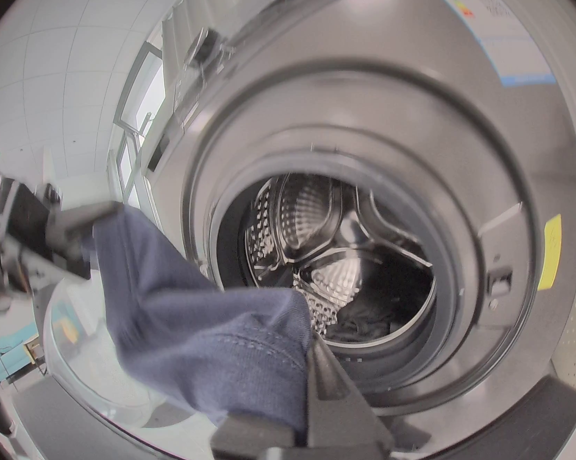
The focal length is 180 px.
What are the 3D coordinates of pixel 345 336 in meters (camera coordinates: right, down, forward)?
(0.104, 0.194, 0.288)

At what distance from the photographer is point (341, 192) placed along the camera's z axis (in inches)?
16.41

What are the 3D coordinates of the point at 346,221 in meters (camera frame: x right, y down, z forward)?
(0.144, -0.021, 0.430)

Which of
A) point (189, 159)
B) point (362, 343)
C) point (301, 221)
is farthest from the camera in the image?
point (301, 221)

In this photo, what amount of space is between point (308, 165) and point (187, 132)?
18.5 cm

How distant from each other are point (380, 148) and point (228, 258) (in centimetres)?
26.0

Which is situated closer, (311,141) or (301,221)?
(311,141)

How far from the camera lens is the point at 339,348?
26.9cm

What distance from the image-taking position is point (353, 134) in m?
0.12

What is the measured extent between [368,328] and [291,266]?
31.6cm

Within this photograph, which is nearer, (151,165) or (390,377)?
(390,377)

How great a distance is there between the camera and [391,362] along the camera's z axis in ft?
0.57

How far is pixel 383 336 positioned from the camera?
23.6cm

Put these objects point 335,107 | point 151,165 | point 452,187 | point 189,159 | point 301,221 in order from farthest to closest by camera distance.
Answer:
point 301,221 → point 151,165 → point 189,159 → point 335,107 → point 452,187

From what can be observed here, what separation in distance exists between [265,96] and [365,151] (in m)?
0.11

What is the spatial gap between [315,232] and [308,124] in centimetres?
37.5

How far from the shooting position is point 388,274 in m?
0.41

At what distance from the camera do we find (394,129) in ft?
0.34

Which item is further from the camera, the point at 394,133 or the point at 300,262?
the point at 300,262

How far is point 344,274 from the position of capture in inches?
18.79

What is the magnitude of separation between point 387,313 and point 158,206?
0.51 metres

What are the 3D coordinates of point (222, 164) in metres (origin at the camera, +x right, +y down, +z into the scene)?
(-0.078, -0.079, 0.204)

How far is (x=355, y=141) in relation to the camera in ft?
0.40
